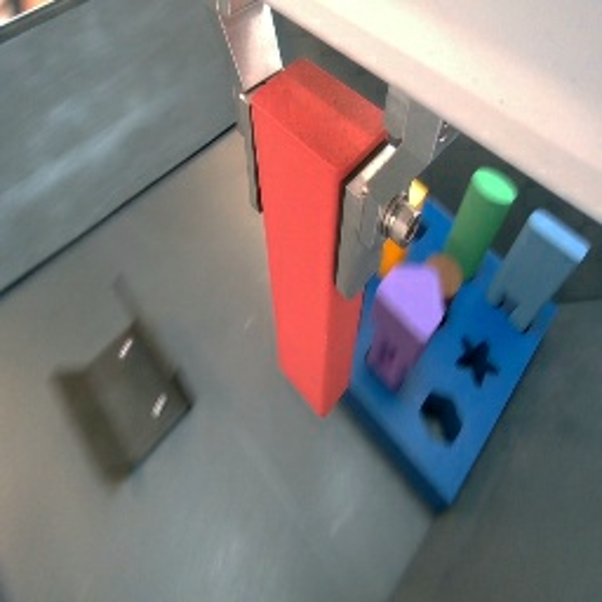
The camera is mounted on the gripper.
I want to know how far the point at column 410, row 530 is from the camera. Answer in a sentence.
From the look of it, the point at column 410, row 530 is 37.5 centimetres from the camera.

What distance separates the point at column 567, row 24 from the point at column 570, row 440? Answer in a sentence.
In the real scene, the point at column 567, row 24 and the point at column 570, row 440 are separated by 38.9 centimetres, point to point.

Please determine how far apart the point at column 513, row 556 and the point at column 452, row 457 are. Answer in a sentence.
distance from the point at column 513, row 556 to the point at column 452, row 457 is roughly 7.5 centimetres

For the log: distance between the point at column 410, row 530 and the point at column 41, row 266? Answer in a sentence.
The point at column 410, row 530 and the point at column 41, row 266 are 53.5 centimetres apart.

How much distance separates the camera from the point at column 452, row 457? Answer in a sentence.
In this image, the depth of the point at column 452, row 457 is roughly 35.6 centimetres.

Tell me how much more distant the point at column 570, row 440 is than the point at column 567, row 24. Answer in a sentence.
The point at column 570, row 440 is farther from the camera than the point at column 567, row 24 by 29.1 centimetres.

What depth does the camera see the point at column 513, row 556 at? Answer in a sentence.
The point at column 513, row 556 has a depth from the camera of 30.7 centimetres.

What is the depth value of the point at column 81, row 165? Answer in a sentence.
The z-distance from the camera to the point at column 81, row 165 is 52.0 centimetres.

